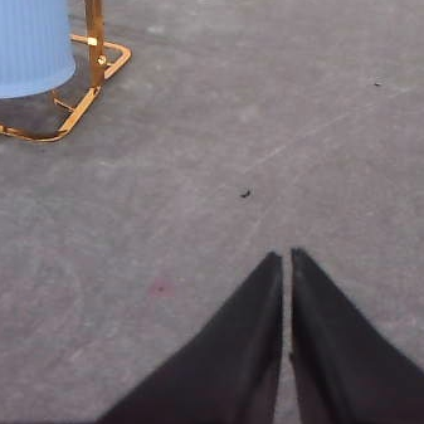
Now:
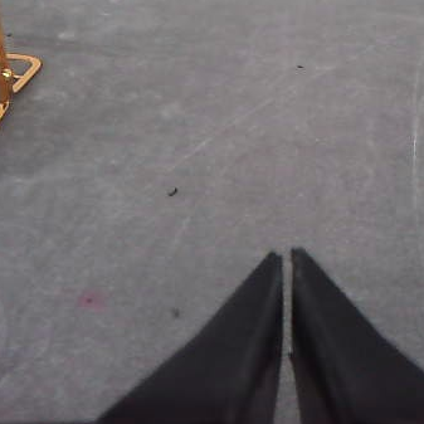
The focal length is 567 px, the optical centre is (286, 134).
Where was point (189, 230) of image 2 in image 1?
[259, 234]
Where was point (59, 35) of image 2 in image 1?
[149, 29]
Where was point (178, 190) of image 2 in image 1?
[250, 193]
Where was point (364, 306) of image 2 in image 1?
out of view
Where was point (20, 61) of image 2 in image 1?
[113, 49]
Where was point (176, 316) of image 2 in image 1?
hidden
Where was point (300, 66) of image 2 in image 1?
[377, 84]
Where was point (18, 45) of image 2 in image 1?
[110, 34]
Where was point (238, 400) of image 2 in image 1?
on the gripper
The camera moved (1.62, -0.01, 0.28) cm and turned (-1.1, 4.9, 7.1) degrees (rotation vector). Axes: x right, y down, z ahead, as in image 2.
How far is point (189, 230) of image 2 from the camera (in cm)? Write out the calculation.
Same point in image 1: (259, 234)
Lens distortion: small
Corrected for the turn = (259, 234) rotated by (1.1, -4.9, -7.1) degrees = (222, 229)
Parallax in x = 222 - 189 = 33 px
Pixels from centre = 222 - 286 = -64 px
Depth = (focal length · move right - pixels from centre · move ahead) / parallax = (567 · 1.62 - (-64) · 0.28) / 33 = (918.54 - (-17.92)) / 33 = 936.46 / 33 = 28.4 cm
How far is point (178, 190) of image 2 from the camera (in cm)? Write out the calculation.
Same point in image 1: (250, 193)
Lens distortion: small
Corrected for the turn = (250, 193) rotated by (1.1, -4.9, -7.1) degrees = (208, 190)
Parallax in x = 208 - 178 = 30 px
Pixels from centre = 208 - 286 = -78 px
Depth = (focal length · move right - pixels from centre · move ahead) / parallax = (567 · 1.62 - (-78) · 0.28) / 30 = (918.54 - (-21.84)) / 30 = 940.38 / 30 = 31.3 cm
